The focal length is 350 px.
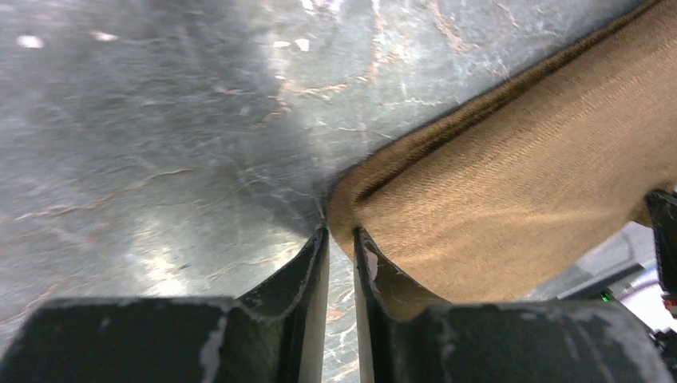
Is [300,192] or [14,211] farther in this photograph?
[300,192]

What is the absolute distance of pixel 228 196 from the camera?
0.387 feet

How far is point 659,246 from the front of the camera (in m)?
0.280

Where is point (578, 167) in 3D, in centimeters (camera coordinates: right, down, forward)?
(13.1, -1.4, 19.1)

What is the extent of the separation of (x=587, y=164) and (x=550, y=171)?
0.118ft

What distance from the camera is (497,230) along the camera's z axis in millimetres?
206

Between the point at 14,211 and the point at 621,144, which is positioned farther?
the point at 621,144

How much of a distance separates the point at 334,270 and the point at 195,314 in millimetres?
141

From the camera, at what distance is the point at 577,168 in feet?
0.627

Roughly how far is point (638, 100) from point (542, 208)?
7.2cm

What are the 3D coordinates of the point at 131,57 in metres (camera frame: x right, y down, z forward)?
(-0.051, -0.032, 0.082)

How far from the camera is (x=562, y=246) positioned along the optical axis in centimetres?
27.7

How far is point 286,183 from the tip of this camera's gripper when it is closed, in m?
0.038

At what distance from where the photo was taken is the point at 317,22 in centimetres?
9.5

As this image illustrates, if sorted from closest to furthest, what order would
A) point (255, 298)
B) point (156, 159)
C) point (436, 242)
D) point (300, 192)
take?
point (255, 298), point (156, 159), point (300, 192), point (436, 242)

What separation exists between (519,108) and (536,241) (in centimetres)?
14.1

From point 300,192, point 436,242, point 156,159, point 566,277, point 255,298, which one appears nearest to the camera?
point 255,298

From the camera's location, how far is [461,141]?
0.466ft

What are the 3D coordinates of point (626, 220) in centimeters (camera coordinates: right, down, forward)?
(25.2, 2.5, 30.5)

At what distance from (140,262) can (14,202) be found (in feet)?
0.130

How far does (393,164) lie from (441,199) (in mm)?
31

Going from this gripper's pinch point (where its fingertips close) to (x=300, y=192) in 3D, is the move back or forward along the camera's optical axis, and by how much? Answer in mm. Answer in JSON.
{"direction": "back", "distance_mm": 18}

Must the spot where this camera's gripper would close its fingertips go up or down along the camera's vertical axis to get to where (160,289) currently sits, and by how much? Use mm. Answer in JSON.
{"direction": "down", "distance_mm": 18}

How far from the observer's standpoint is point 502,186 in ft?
0.544

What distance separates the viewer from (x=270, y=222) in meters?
0.133

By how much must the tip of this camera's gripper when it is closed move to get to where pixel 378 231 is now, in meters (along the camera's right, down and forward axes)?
(0.017, -0.001, 0.004)

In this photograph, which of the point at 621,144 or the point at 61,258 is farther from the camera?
the point at 621,144
